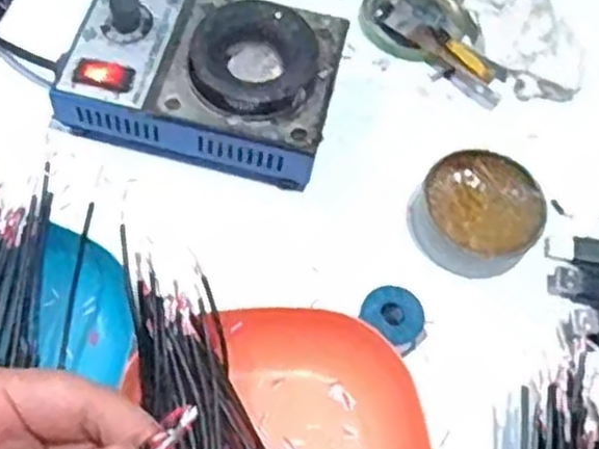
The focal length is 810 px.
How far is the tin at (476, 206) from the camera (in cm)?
43.8
